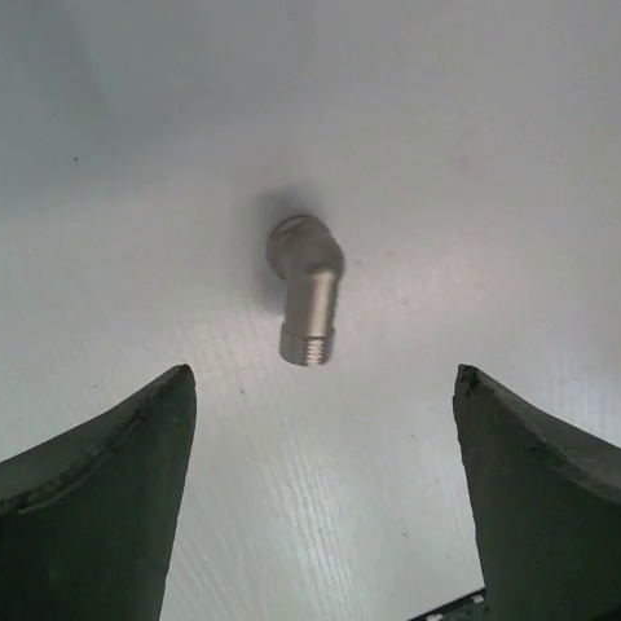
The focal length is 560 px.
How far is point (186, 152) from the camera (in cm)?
18.8
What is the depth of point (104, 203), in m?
0.187
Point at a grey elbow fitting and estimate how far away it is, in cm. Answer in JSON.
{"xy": [303, 249], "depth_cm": 19.4}
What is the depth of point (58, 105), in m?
0.172
